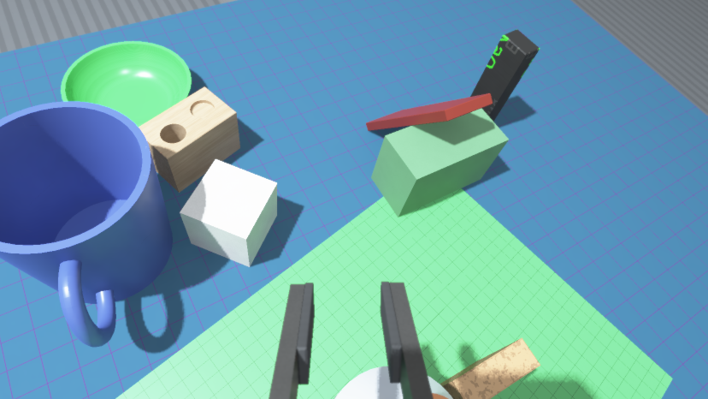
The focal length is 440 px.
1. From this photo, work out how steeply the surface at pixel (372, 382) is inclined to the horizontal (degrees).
roughly 58°
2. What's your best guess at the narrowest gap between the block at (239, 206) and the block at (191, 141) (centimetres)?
roughly 2.4 cm
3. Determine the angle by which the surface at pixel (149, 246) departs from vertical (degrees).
roughly 4°
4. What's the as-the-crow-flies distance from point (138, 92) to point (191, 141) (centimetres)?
roughly 11.1 cm
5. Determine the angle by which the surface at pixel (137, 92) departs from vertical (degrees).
roughly 90°
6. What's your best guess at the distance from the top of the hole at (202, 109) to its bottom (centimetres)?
roughly 0.3 cm
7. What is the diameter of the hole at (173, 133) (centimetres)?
roughly 1.8 cm
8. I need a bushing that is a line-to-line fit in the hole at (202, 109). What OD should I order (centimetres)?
roughly 1.8 cm
